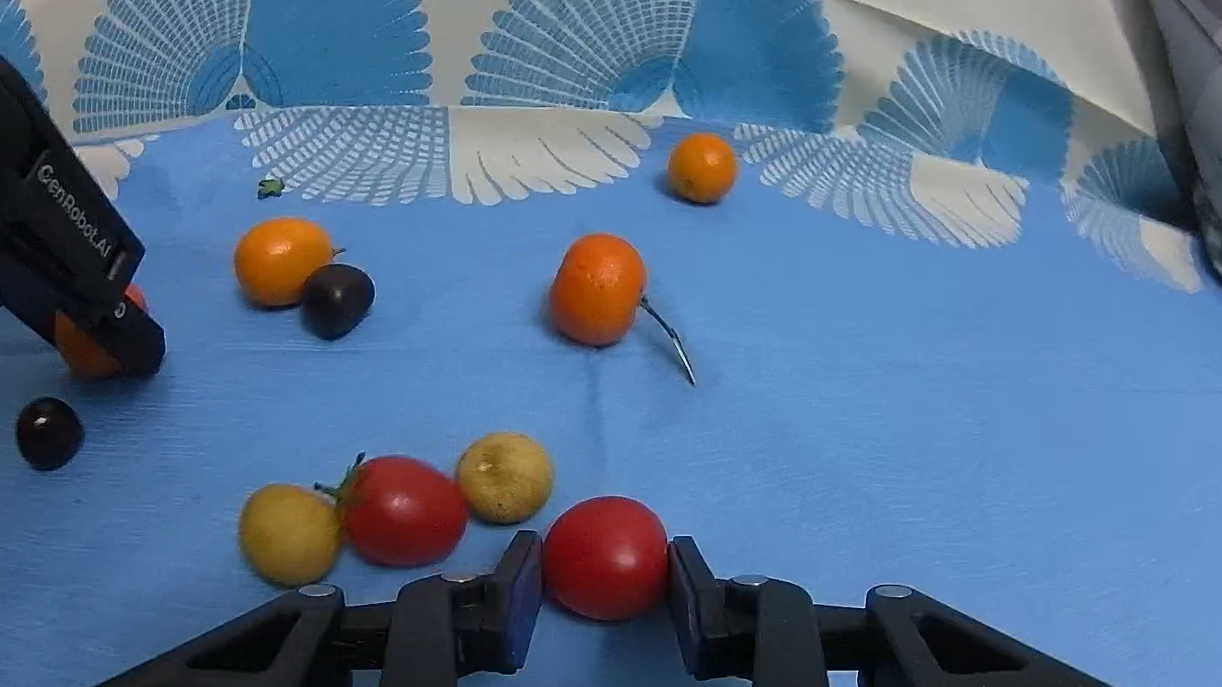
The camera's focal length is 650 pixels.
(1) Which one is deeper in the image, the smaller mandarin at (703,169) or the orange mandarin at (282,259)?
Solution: the smaller mandarin
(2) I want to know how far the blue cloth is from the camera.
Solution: ~205 mm
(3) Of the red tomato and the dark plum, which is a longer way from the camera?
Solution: the dark plum
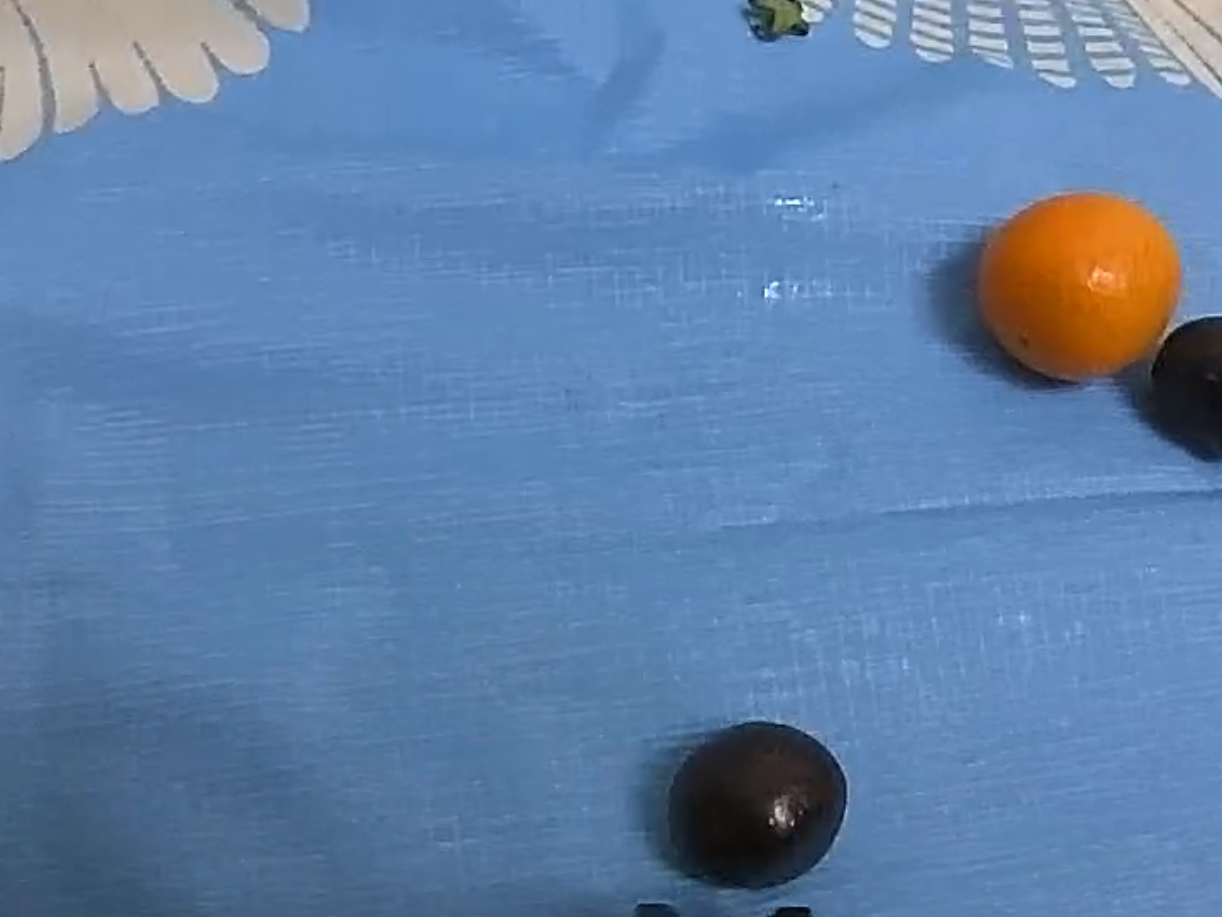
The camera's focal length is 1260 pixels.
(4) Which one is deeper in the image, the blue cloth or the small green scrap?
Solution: the small green scrap
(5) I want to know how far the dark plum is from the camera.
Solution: ~174 mm
